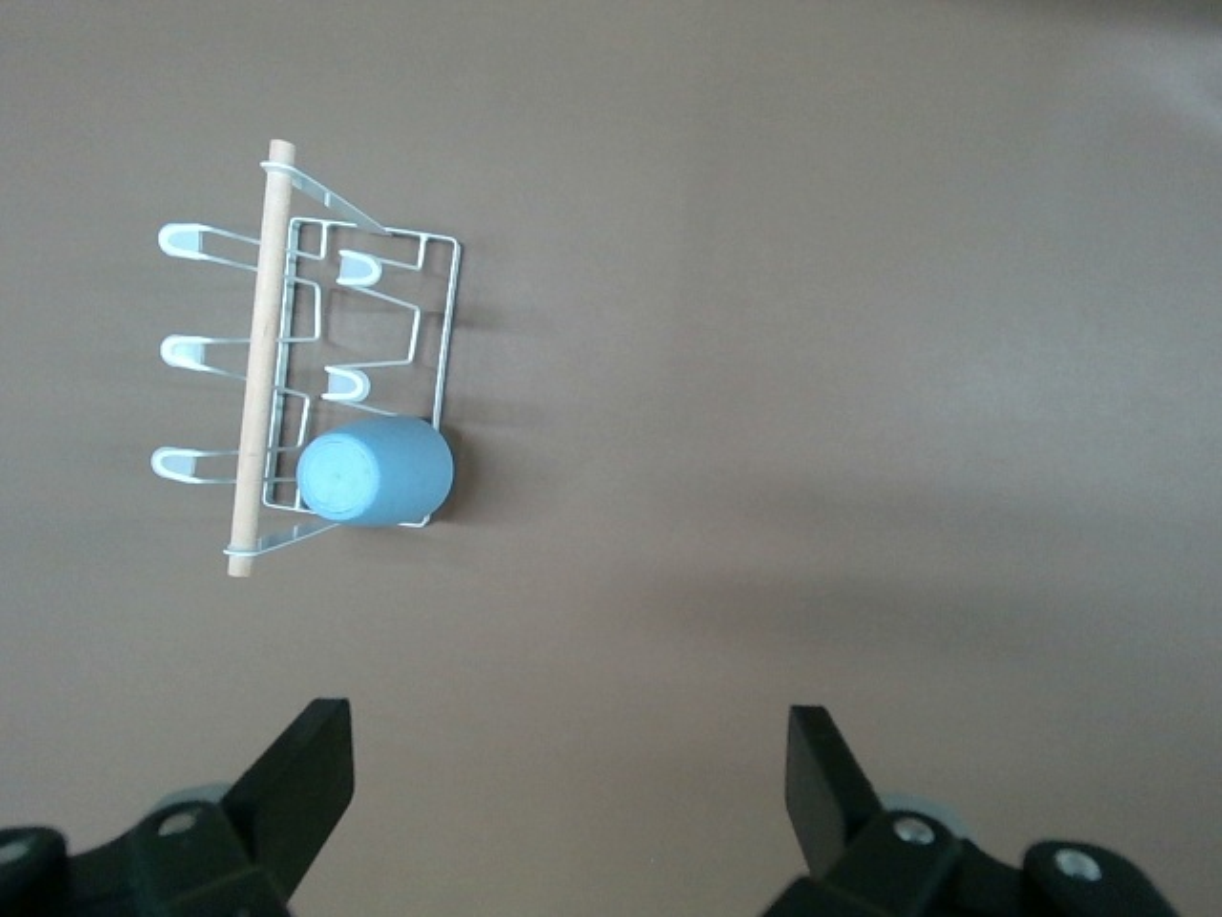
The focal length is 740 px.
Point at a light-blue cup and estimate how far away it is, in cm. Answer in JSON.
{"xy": [384, 469], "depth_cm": 44.6}
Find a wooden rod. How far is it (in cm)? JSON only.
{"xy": [273, 237], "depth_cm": 41.3}
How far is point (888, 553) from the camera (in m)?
0.596
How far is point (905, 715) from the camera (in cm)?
60.6
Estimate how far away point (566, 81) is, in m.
0.571
